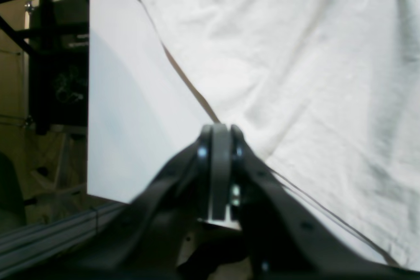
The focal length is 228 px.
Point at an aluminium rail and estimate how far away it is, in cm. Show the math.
Pixel: (28, 247)
Endpoints: (26, 226), (38, 261)
Size in the image = sqrt((38 - 26)**2 + (261 - 226)**2) = 37 px
Actual size ~ 7.4 cm
Depth = focal length * actual size / size in the image = 228 * 7.4 / 37 = 45.6 cm
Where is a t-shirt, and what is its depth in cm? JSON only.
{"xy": [320, 105], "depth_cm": 17.0}
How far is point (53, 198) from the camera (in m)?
1.15
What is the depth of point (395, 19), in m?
0.15
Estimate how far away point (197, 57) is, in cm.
20.8
